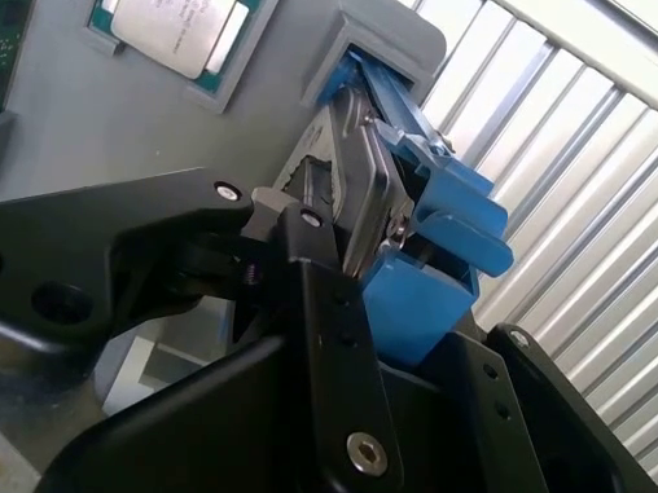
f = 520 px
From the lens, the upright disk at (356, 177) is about 131 millimeters away.
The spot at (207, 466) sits 63 millimeters from the camera.
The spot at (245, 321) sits 115 millimeters from the camera.
